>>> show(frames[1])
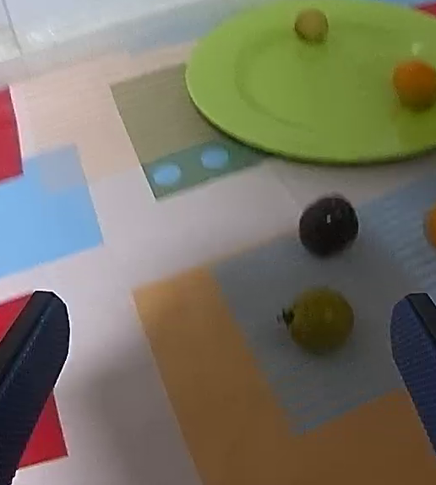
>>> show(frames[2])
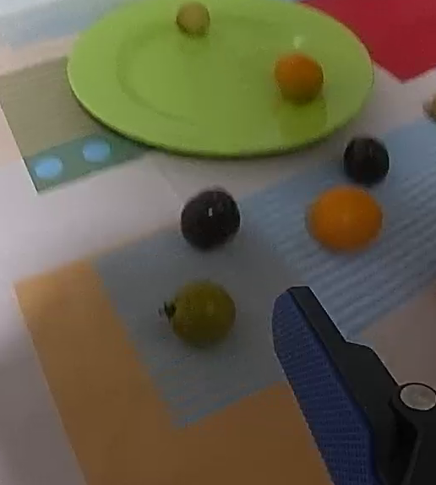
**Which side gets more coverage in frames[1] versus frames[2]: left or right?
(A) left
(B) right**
A

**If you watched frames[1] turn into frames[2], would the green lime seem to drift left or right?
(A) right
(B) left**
B

